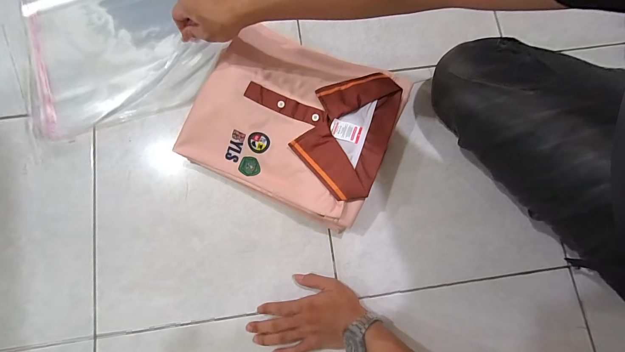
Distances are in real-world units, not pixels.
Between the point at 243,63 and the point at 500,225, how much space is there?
0.530 m

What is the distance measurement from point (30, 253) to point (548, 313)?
87.5 centimetres

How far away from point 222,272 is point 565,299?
0.578m

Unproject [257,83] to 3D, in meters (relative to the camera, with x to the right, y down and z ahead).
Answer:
(-0.093, -0.156, 0.502)

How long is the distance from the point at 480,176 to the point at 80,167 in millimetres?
719

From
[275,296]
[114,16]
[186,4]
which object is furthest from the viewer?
[114,16]

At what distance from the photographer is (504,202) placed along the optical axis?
0.527 metres

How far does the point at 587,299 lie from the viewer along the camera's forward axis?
503 millimetres

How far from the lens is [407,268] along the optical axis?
495 millimetres

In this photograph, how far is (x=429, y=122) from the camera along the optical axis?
553 mm

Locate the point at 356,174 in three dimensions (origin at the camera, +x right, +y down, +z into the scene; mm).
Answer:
(69, -3, 467)

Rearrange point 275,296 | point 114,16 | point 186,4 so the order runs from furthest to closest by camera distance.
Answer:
1. point 114,16
2. point 275,296
3. point 186,4

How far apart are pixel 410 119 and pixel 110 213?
55.1 centimetres

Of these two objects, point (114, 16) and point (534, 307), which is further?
point (114, 16)

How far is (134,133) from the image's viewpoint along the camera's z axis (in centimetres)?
53.5

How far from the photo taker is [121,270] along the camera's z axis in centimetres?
48.7

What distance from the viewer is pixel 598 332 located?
1.630 feet

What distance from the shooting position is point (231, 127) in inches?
19.66

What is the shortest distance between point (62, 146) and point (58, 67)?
0.155 m

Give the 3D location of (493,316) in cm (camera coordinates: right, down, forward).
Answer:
(29.8, 23.1, 48.7)

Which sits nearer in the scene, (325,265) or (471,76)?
(471,76)

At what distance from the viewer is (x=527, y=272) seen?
1.652 ft

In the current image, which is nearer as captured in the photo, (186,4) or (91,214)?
(186,4)
